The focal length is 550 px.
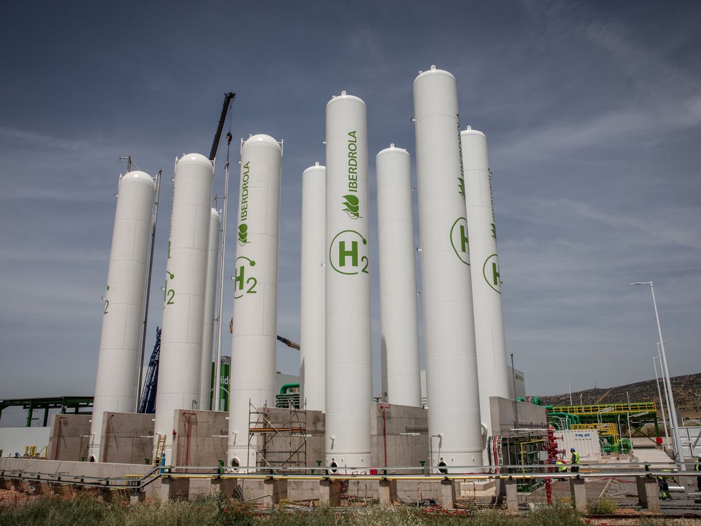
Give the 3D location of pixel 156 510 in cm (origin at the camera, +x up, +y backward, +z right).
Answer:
(-770, -1740, -603)

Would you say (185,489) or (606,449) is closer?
(185,489)

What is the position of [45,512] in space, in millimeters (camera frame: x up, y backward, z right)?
(-8315, -18721, -10186)

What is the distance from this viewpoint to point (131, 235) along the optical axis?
36.1m

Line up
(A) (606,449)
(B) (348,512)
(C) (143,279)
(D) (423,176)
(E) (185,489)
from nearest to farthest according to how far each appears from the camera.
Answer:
1. (B) (348,512)
2. (E) (185,489)
3. (D) (423,176)
4. (C) (143,279)
5. (A) (606,449)

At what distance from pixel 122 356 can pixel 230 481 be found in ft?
46.9

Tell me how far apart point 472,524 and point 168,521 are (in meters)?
8.37

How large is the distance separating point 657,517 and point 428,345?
11145 mm

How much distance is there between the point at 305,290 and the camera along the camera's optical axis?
1449 inches

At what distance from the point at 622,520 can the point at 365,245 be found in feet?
52.1

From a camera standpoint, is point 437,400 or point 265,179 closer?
point 437,400

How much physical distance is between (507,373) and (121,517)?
72.0 feet

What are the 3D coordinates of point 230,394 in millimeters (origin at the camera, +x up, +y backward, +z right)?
(-6654, -28236, -6088)

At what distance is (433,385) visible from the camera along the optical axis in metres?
24.2

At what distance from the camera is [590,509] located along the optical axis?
1670 cm

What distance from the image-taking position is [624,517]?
15.9m

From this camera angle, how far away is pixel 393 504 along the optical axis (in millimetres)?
18992

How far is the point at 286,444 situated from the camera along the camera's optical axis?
26597mm

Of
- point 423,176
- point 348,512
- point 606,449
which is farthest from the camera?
point 606,449

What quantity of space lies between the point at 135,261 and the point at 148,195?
4.70m

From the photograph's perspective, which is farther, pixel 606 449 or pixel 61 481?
pixel 606 449

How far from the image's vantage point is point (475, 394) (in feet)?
78.4

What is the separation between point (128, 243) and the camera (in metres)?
35.9
